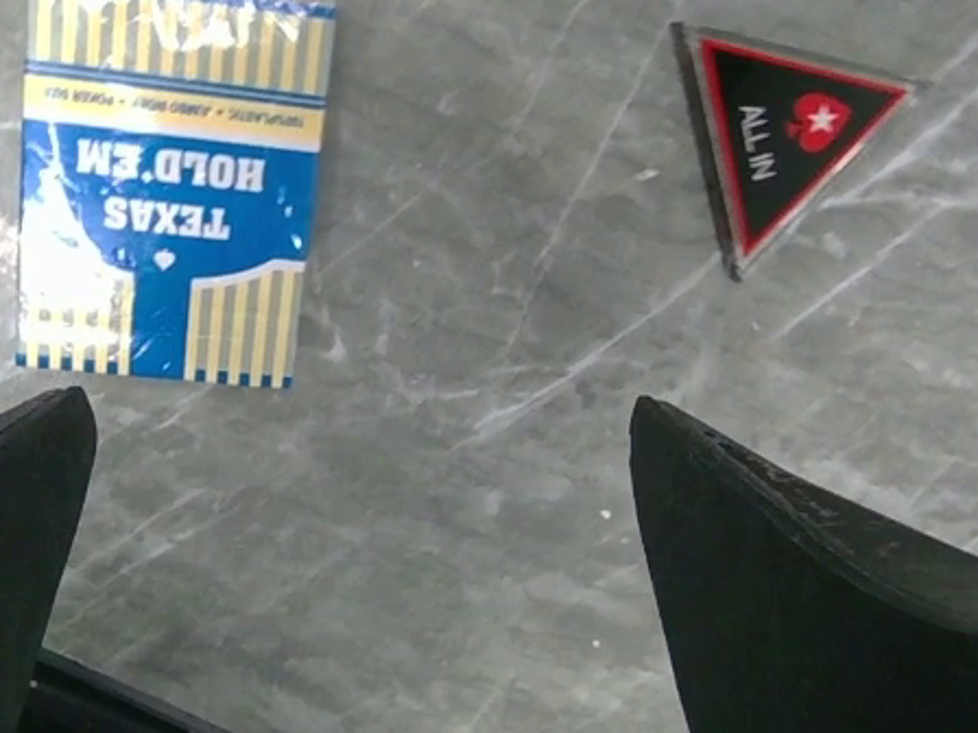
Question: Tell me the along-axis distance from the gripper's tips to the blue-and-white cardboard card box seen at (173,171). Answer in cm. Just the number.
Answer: 7.5

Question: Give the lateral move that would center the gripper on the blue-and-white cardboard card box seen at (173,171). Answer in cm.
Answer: left: 4.4

